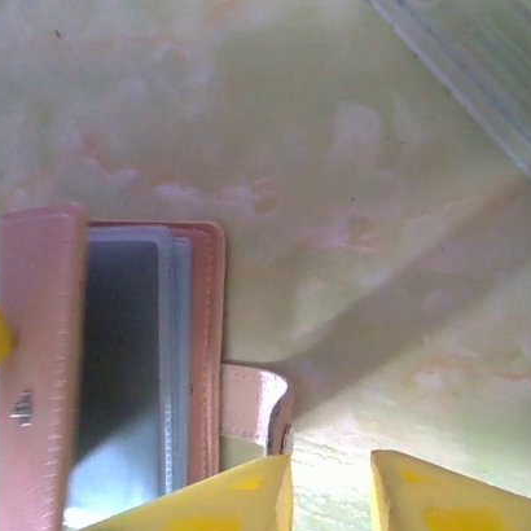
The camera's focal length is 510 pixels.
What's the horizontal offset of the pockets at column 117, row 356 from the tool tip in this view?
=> For the pockets at column 117, row 356: 6.2 centimeters to the left.
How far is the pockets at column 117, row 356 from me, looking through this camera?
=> Somewhere near 14.8 centimeters.
